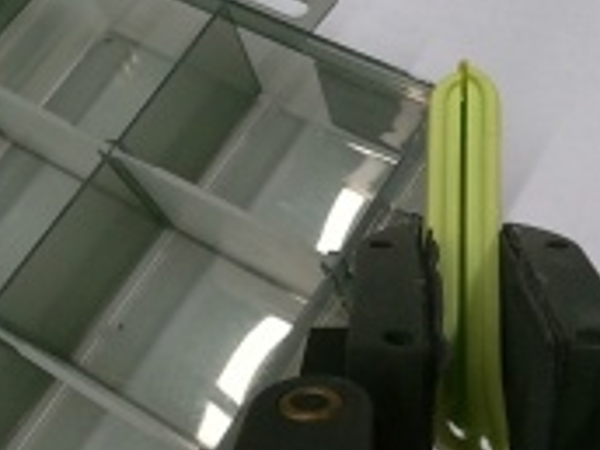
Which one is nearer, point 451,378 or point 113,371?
point 451,378

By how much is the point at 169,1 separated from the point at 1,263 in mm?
88

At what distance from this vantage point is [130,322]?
0.693ft

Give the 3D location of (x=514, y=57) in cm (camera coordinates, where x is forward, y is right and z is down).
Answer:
(22.4, 6.4, -5.0)

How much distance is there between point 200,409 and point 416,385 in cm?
13.1

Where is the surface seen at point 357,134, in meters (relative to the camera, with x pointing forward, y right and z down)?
(0.218, 0.017, -0.025)

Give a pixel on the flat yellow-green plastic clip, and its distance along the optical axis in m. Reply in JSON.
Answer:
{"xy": [472, 245], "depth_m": 0.092}

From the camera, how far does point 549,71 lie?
0.219 m

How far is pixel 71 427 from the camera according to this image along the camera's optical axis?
0.202 meters

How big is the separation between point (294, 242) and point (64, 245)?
57 millimetres

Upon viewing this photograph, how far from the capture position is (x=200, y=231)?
208 mm

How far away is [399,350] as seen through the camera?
0.075 metres

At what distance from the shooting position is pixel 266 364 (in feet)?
0.648

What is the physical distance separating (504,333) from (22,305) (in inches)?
5.05

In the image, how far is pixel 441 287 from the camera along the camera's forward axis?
3.61 inches

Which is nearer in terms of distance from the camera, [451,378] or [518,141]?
[451,378]

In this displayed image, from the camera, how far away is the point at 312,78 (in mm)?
206

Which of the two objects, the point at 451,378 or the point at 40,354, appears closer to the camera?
the point at 451,378
